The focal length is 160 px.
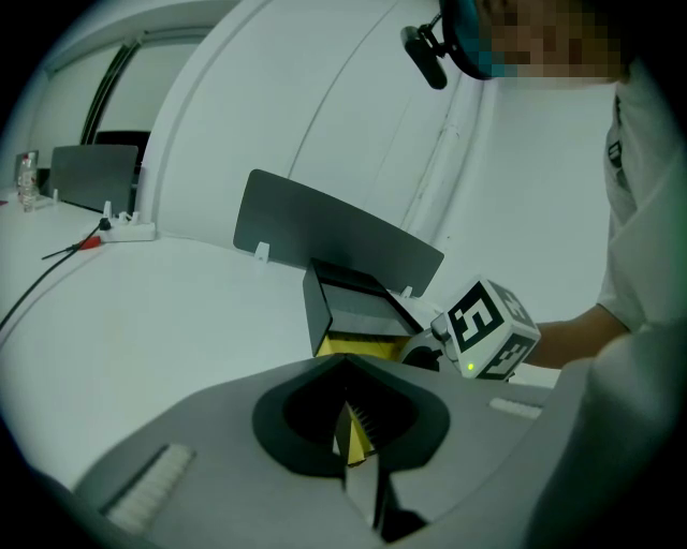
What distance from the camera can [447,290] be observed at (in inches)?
30.76

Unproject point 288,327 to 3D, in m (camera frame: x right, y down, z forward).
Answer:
(-0.099, 0.097, 0.272)

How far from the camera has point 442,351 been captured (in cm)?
16.9

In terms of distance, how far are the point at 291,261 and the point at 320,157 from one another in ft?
1.266

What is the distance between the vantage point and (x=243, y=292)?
304 millimetres

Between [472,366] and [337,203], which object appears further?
[337,203]

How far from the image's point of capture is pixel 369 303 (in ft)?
1.160

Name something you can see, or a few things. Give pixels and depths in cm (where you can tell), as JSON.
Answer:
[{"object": "dark panel", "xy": [332, 232], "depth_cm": 50.1}, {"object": "power strip", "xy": [127, 222]}]

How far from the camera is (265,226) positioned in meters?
0.438

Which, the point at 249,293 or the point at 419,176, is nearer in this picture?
the point at 249,293

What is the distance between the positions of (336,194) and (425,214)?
369 mm

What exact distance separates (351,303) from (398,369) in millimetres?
240

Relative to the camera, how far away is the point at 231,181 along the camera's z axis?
44.5cm

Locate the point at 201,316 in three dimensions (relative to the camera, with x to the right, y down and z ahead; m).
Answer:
(-0.222, 0.068, 0.200)

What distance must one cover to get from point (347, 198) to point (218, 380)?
2.073 ft

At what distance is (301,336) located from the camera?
0.266 metres

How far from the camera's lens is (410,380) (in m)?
0.063

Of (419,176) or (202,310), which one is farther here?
(419,176)
